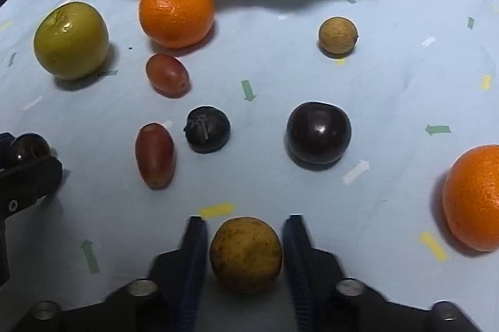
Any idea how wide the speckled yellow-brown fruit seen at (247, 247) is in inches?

0.9 in

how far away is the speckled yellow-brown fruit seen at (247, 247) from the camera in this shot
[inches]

4.0 in

